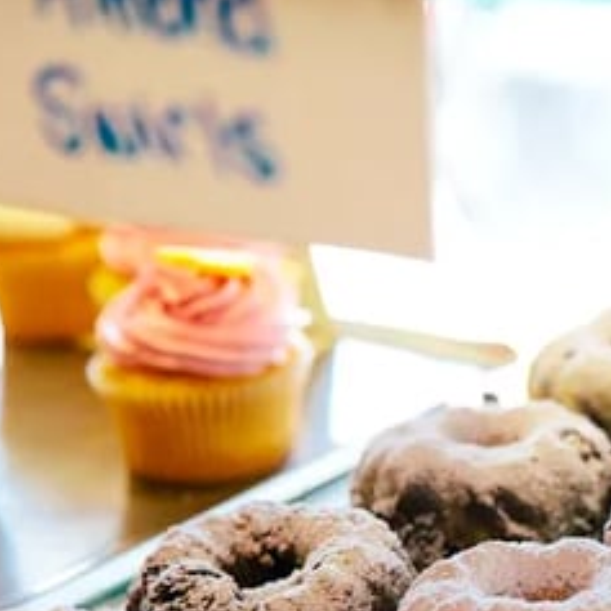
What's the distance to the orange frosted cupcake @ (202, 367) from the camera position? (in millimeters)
The depth of the orange frosted cupcake @ (202, 367) is 1181 mm.

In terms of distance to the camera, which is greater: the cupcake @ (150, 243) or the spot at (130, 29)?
Between the cupcake @ (150, 243) and the spot at (130, 29), the greater distance from the camera belongs to the cupcake @ (150, 243).

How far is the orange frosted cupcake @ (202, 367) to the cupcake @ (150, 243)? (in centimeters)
The estimated distance from the cupcake @ (150, 243) to the orange frosted cupcake @ (202, 367) is 10.4 cm.

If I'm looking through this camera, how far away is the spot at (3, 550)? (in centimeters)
From the lens, the spot at (3, 550) is about 112.7 cm away.

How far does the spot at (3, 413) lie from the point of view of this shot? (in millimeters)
The spot at (3, 413) sits 1232 mm from the camera.

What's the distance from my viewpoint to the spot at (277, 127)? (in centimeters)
Relative to the camera, the spot at (277, 127) sits at a depth of 91.8 cm.

